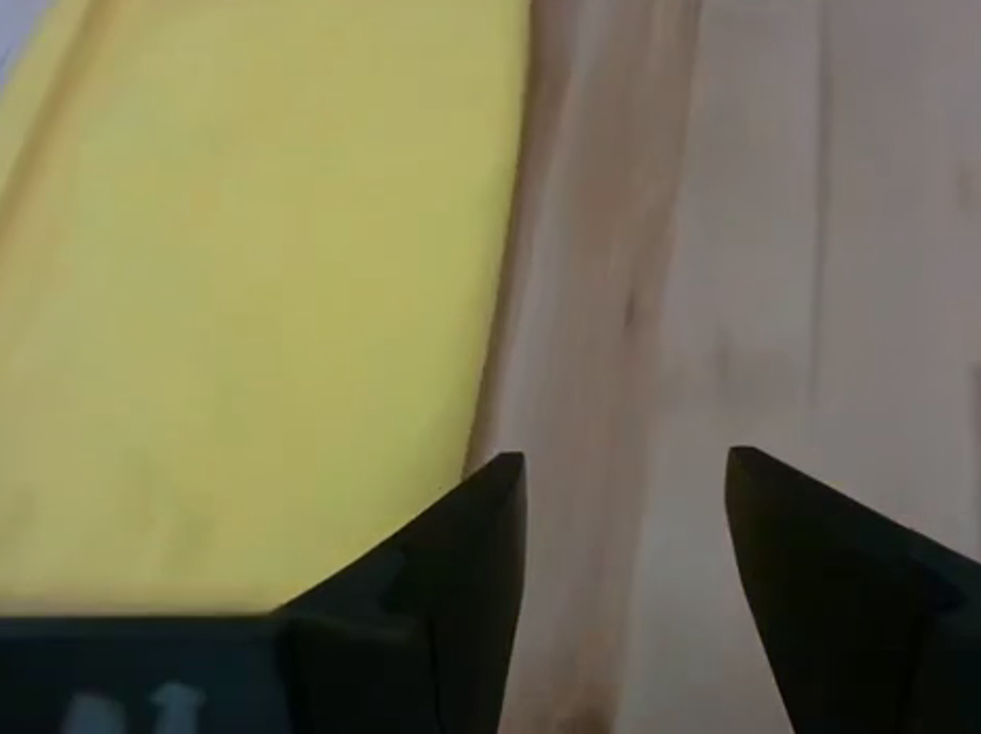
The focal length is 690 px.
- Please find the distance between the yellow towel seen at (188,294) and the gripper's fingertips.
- around 18.1 centimetres
